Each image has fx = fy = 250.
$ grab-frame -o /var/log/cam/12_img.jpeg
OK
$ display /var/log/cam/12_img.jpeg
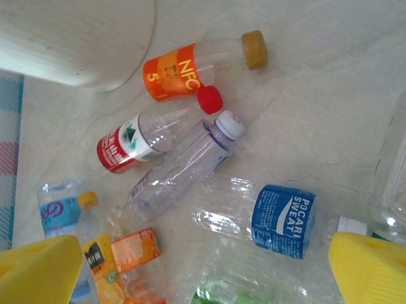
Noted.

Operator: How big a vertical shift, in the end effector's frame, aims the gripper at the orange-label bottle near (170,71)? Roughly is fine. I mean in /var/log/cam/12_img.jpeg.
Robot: Up by 29 millimeters.
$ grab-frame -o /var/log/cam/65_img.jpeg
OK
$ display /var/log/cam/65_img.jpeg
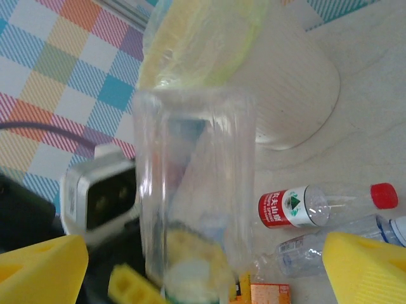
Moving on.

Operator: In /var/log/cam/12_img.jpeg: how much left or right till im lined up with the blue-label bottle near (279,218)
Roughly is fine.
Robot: Right by 66 millimeters.
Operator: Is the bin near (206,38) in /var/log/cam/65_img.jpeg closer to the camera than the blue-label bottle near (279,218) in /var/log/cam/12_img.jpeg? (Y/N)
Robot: N.
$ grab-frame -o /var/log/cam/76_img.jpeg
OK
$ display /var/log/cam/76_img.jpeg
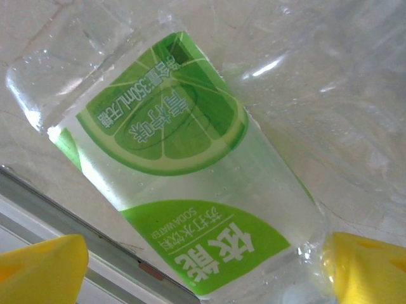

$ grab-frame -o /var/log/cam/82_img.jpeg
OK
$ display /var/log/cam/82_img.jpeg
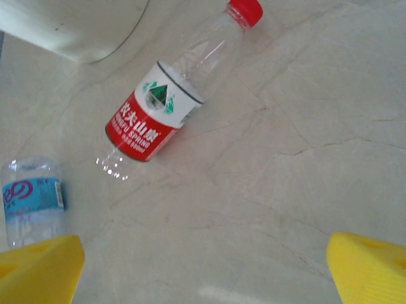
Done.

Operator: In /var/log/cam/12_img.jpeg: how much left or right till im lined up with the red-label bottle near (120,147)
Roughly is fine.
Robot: Left by 108 millimeters.
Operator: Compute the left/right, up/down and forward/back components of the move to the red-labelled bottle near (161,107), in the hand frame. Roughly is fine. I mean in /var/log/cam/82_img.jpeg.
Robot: Left by 38 millimeters, up by 6 millimeters, forward by 163 millimeters.
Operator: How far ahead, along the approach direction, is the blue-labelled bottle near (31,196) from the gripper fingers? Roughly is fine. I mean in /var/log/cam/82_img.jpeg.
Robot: 200 millimeters.
